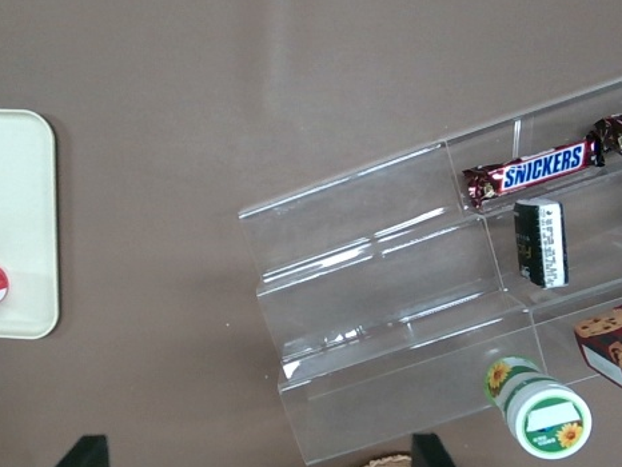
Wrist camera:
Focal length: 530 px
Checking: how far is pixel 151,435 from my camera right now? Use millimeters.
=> Roughly 617 millimetres.
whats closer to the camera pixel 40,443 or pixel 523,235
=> It's pixel 523,235.
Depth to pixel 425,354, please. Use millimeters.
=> I'd estimate 542 millimetres.
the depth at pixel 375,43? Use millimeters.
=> Somewhere near 566 millimetres.
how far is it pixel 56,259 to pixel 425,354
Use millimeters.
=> It comes to 420 millimetres.
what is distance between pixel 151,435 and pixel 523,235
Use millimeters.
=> They're about 469 millimetres apart.
